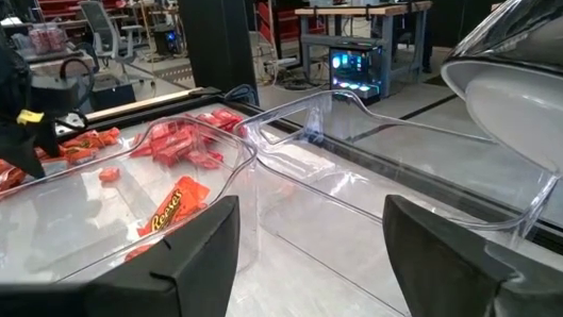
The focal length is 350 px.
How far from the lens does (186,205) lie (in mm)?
340

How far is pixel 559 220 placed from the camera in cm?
32.7

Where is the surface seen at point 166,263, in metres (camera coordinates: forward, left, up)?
(0.063, 0.021, -0.019)

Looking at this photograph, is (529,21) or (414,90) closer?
(529,21)

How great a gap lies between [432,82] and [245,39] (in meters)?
2.008

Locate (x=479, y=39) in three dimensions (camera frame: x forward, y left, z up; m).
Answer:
(0.137, -0.080, 0.048)

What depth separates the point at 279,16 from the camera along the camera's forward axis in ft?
11.651

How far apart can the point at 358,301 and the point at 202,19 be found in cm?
309.4

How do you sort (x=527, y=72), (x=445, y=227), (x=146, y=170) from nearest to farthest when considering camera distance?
(x=445, y=227)
(x=527, y=72)
(x=146, y=170)

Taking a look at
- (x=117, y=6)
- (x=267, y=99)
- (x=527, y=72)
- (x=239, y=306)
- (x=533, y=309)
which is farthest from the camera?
(x=117, y=6)

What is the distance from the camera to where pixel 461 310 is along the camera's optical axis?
69 millimetres

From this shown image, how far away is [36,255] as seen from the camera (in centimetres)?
35.8

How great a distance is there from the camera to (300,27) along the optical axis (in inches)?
137.13

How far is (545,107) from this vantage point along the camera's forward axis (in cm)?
11.7

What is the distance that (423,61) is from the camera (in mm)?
3640

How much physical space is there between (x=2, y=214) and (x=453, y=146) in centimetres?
59.5

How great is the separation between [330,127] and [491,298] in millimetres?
479

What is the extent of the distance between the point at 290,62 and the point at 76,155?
123.12 inches

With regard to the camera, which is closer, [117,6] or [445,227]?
[445,227]

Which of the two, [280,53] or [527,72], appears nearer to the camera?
[527,72]

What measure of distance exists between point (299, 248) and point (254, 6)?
3739 millimetres

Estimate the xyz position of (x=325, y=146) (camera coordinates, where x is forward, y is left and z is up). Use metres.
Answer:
(0.527, -0.067, 0.019)

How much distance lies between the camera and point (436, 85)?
3.438 meters
